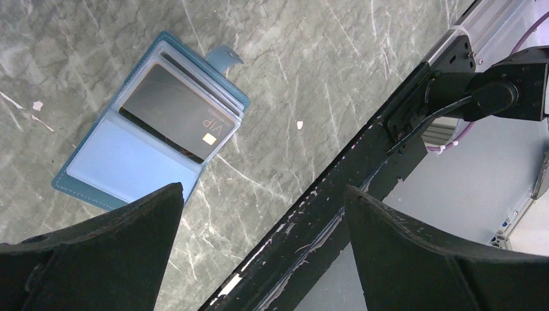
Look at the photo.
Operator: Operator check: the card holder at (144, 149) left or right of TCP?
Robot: left
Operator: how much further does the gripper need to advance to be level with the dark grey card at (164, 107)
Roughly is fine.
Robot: about 10 cm
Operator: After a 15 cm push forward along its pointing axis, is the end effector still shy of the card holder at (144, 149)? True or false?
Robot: false
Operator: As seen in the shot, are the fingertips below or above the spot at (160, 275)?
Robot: above
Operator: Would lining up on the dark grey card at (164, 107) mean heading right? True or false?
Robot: false
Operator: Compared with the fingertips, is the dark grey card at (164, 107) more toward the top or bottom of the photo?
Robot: top
